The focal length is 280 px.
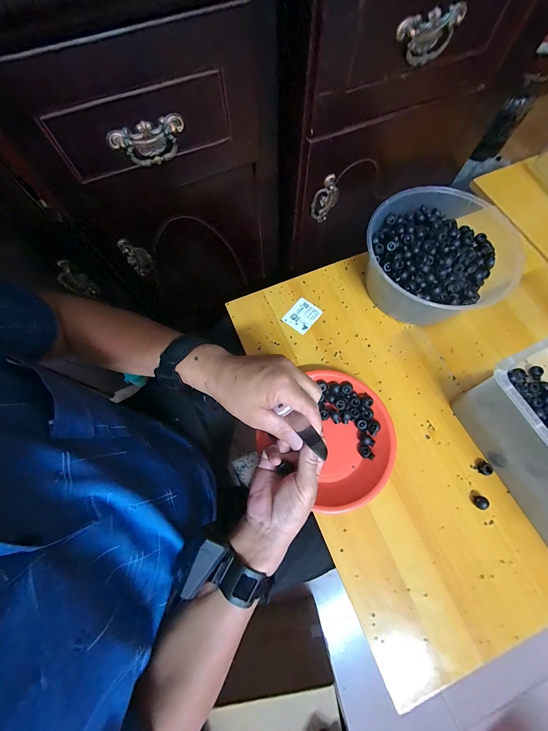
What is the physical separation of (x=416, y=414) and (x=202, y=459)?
0.35m

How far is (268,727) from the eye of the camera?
0.44m

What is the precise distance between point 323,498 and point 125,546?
0.24 metres

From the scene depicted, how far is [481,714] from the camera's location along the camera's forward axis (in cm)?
66.1

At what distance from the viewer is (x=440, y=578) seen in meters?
0.36

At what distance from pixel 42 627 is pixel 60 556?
3.7 centimetres

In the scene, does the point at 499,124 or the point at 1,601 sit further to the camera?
the point at 499,124

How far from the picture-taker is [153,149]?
1.146 ft

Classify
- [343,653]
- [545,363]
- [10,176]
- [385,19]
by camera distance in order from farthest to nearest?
[343,653] > [545,363] > [10,176] > [385,19]

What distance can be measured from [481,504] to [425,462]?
0.270 feet

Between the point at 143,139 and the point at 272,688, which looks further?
the point at 272,688

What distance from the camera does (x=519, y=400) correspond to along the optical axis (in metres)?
0.30

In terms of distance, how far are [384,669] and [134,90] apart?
2.379ft

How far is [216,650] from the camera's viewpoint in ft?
0.90

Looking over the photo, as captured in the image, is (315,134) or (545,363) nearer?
(315,134)

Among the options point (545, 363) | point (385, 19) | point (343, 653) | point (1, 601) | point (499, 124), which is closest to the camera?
point (1, 601)

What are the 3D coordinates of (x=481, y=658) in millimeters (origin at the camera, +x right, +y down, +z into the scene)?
(252, 355, 334)

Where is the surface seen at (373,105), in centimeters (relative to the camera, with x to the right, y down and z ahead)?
(13.7, -35.8, 38.0)

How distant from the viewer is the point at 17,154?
12.34 inches

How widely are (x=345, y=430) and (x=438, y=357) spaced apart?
20.4 centimetres

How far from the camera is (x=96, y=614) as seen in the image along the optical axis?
206mm

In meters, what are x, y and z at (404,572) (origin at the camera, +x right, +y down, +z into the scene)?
(0.173, 0.275, 0.366)

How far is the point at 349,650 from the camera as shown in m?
0.71
